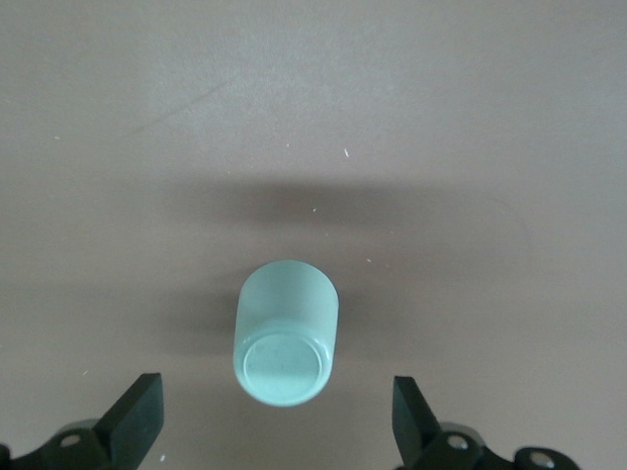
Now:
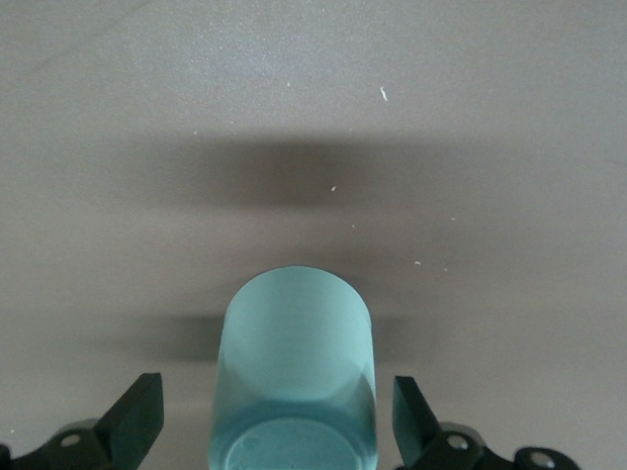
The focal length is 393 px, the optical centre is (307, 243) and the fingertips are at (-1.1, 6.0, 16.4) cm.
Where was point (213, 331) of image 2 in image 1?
[231, 303]
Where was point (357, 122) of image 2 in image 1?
[329, 169]
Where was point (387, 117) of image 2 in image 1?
[348, 167]
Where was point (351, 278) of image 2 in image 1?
[324, 268]
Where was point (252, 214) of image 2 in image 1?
[261, 225]
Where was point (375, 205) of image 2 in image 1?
[341, 222]
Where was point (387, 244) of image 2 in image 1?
[349, 246]
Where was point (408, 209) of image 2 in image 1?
[362, 225]
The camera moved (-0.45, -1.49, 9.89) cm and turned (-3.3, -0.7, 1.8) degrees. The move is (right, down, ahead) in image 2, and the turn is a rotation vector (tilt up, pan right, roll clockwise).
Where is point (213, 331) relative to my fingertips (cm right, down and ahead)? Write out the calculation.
In image 1: (231, 303)
Lens distortion: small
With the camera's turn undone = (231, 303) rotated by (3.3, 0.7, -1.8) degrees = (238, 282)
Shift in y = 282 - 331 = -49 px
Pixels from centre = 282 - 243 = 39 px
Depth = (focal length * move down - pixels from centre * move ahead) / shift = (393 * (-1.49) - 39 * 9.89) / (-49) = (-585.57 - 385.71) / (-49) = -971.28 / (-49) = 19.8 cm
Right of the camera = (x - centre x) * depth / focal length = (213 - 307) * 19.8 / 393 = -4.7 cm
Down from the camera = (y - centre y) * depth / focal length = (331 - 243) * 19.8 / 393 = 4.4 cm
Offset = (right, down, depth) - fingertips = (-4.7, 4.4, 19.8) - (-1.1, 6.0, 16.4) = (-3.6, -1.6, 3.4) cm
If I closed now, would that point be between the fingertips? no
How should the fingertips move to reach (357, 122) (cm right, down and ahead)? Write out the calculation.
In image 1: (329, 169)
Lens distortion: small
With the camera's turn undone = (329, 169) rotated by (3.3, 0.7, -1.8) degrees = (331, 144)
Shift in x = 331 - 357 = -26 px
Pixels from centre = 331 - 307 = 24 px
Depth = (focal length * move right - pixels from centre * move ahead) / shift = (393 * (-0.45) - 24 * 9.89) / (-26) = (-176.85 - 237.36) / (-26) = -414.21 / (-26) = 15.9 cm
Right of the camera = (x - centre x) * depth / focal length = (357 - 307) * 15.9 / 393 = 2.0 cm
Down from the camera = (y - centre y) * depth / focal length = (122 - 243) * 15.9 / 393 = -4.9 cm
Offset = (right, down, depth) - fingertips = (2.0, -4.9, 15.9) - (-1.1, 6.0, 16.4) = (3.1, -10.9, -0.5) cm
If I closed now, would that point be between the fingertips? no
